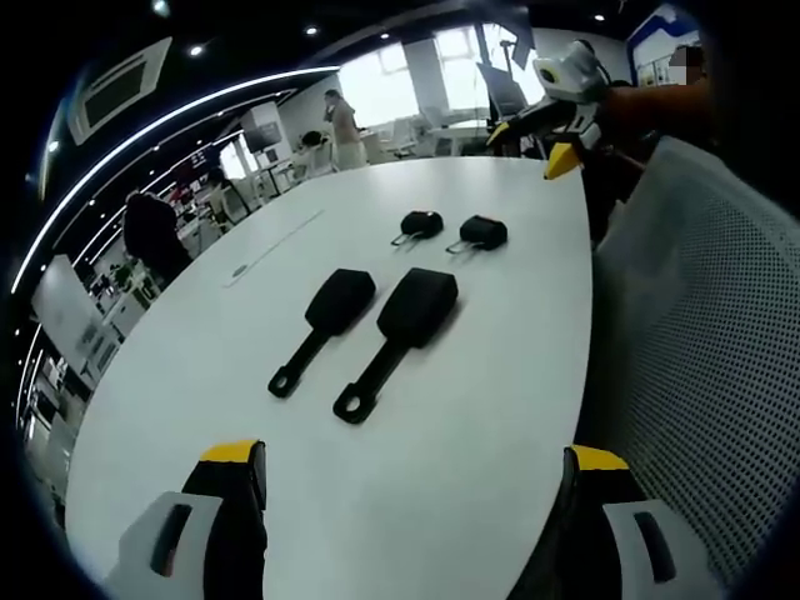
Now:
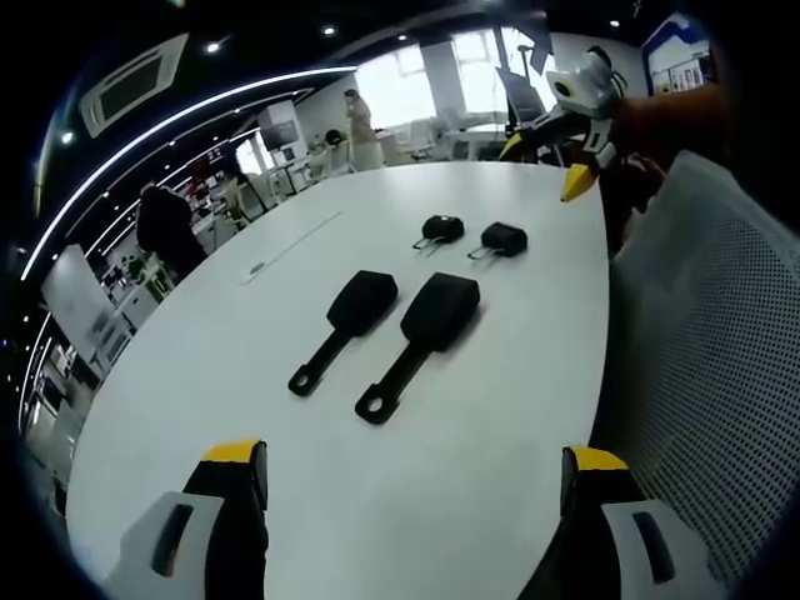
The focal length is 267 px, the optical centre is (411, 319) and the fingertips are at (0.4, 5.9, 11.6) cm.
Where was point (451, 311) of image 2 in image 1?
[428, 307]
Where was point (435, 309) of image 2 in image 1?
[412, 305]
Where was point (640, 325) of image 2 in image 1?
[625, 317]
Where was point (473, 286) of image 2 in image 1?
[450, 281]
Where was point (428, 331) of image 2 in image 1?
[405, 327]
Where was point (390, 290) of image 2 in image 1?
[368, 288]
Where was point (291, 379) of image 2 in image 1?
[271, 381]
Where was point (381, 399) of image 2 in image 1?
[359, 398]
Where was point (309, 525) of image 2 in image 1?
[294, 526]
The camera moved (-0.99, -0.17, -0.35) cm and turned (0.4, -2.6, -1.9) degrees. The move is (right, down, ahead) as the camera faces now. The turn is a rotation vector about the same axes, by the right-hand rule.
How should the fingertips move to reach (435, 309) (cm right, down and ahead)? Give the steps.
Same point in image 1: (412, 305)
Lens distortion: too large to triangulate
Depth by eye ≈ 23.5 cm
Right of the camera = (x - centre x) * depth / focal length = (435 - 411) * 23.5 / 267 = 2.1 cm
Down from the camera = (y - centre y) * depth / focal length = (309 - 319) * 23.5 / 267 = -0.9 cm
From the fingertips = (right, down, depth) - fingertips = (2.1, -0.9, 23.5) - (0.4, 5.9, 11.6) = (1.7, -6.8, 11.9) cm
If I closed now, would that point be between the fingertips? no
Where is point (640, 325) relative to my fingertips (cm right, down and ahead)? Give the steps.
Same point in image 1: (625, 317)
Lens distortion: too large to triangulate
Depth by eye ≈ 18.6 cm
Right of the camera ≈ 22.1 cm
Down from the camera ≈ 0.6 cm
From the fingertips = (right, down, depth) - fingertips = (22.1, 0.6, 18.6) - (0.4, 5.9, 11.6) = (21.7, -5.3, 7.0) cm
If I closed now, would that point be between the fingertips? no
